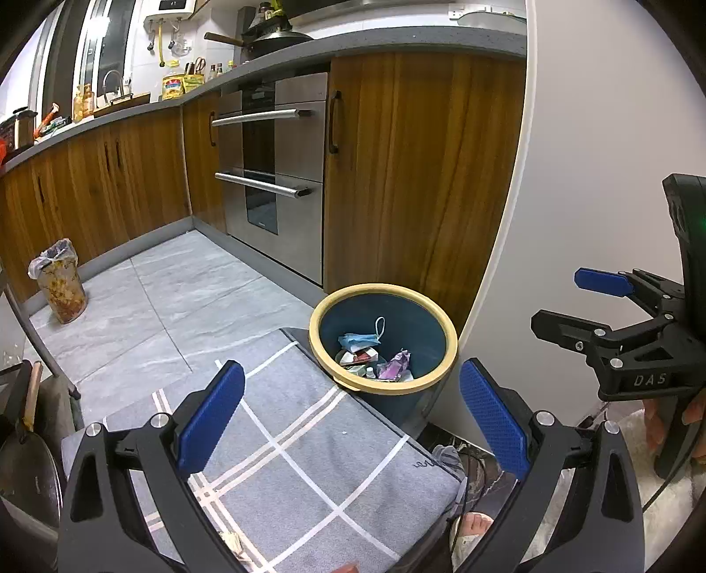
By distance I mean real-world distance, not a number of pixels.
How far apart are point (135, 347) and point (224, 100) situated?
36.07 inches

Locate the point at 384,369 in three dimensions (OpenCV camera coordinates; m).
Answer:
(0.073, 0.173, 0.564)

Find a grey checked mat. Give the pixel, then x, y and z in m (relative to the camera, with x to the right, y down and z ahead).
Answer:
(309, 445), at (-0.054, 0.205, 0.312)

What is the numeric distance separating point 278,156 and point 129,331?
2.572 feet

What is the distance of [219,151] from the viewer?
88.5 cm

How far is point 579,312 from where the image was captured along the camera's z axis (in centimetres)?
27.7

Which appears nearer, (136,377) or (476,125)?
(476,125)

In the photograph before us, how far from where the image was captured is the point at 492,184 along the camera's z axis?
1.276 feet

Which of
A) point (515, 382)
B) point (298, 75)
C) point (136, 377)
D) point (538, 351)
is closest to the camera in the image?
point (538, 351)

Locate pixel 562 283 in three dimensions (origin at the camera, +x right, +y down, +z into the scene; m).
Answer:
(0.286, -0.007, 0.283)

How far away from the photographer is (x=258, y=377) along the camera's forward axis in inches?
15.57

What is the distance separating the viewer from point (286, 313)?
0.87 metres

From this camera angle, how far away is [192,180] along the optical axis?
116.9 centimetres

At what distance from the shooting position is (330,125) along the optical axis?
1.731 ft

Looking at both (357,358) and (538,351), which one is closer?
(538,351)

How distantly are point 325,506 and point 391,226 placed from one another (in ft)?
1.70

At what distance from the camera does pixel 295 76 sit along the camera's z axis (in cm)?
53.3

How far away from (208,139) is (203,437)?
47.75 inches
